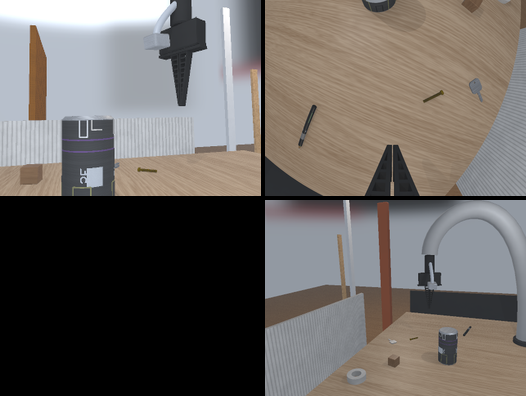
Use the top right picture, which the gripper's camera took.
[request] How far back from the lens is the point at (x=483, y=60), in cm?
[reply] 23.5
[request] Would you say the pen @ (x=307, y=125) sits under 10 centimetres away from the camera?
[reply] No
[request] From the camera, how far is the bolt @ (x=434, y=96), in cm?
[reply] 23.9
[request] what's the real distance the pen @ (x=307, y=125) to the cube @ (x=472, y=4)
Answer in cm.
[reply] 43.2
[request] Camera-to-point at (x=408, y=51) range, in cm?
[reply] 23.2
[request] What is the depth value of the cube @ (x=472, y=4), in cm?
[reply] 19.4
